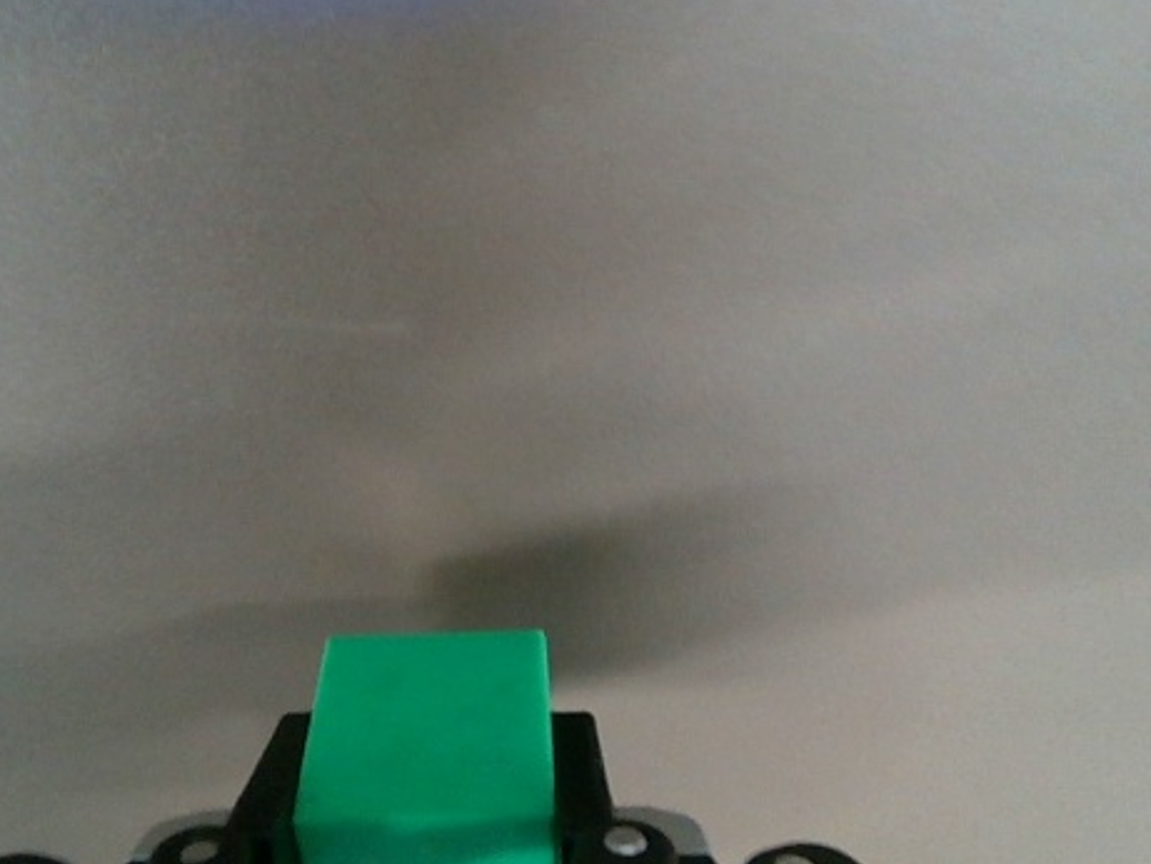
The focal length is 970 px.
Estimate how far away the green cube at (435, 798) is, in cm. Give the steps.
Real span ~ 3.5 cm
Endpoints: (295, 802), (554, 795)
Span in the image = sqrt((554 - 295)**2 + (802 - 795)**2) = 259 px
Distance = focal length * real span / span in the image = 970 * 3.5 / 259 = 13.1 cm
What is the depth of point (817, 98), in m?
0.130
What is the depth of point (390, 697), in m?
0.144
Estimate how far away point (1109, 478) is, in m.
0.164
